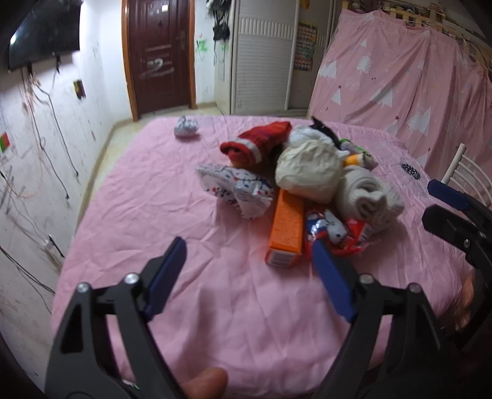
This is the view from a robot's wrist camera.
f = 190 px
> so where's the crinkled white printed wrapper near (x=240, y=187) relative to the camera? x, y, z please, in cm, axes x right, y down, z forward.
(-0.7, -0.5, 15.1)
